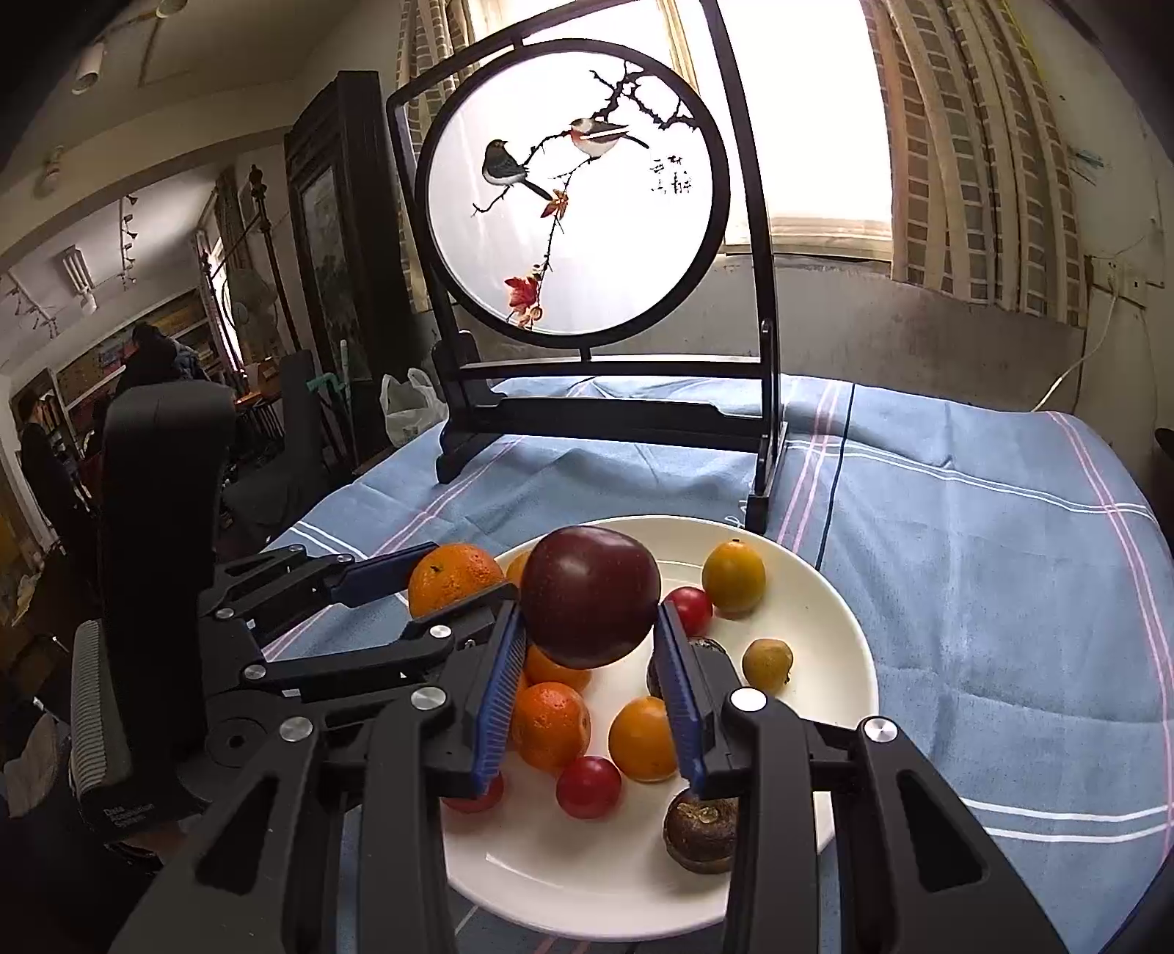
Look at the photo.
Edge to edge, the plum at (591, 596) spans 3.7 centimeters.
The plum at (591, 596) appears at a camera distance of 10.7 centimeters.
